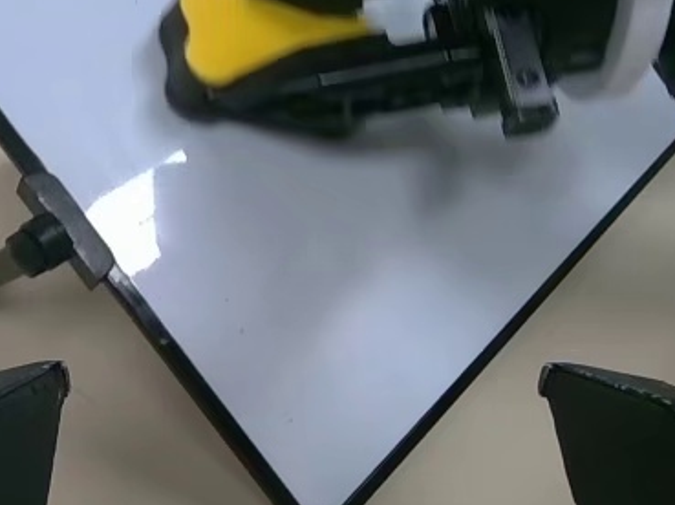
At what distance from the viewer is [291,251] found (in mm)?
219

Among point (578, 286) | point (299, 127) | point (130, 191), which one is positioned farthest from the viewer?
point (578, 286)

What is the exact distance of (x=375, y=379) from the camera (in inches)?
8.67

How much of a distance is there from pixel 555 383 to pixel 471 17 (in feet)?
0.435

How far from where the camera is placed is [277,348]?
8.07 inches

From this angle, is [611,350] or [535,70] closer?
[535,70]

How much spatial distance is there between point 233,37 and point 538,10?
0.082 metres

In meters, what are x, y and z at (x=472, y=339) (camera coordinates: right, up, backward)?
(0.044, -0.029, -0.247)

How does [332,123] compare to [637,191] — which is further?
[637,191]

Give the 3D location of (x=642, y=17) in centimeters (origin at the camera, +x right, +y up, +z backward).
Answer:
(7.8, 6.0, -20.2)

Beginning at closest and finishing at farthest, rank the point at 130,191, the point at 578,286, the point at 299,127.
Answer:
the point at 130,191, the point at 299,127, the point at 578,286

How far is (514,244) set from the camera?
27.2 cm

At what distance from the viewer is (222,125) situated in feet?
0.722

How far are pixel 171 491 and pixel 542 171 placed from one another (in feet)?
0.603

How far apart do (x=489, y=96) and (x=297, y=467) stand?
11.8 centimetres

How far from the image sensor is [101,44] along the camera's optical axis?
207mm

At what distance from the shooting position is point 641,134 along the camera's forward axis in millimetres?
337

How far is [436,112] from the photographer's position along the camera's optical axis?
10.65 inches

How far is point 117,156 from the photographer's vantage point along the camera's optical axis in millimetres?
198

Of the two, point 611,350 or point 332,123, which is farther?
point 611,350

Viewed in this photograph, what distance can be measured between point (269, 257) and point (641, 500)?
144 millimetres

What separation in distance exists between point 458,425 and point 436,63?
0.111 metres

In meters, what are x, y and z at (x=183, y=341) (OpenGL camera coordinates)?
(-0.041, -0.024, -0.191)
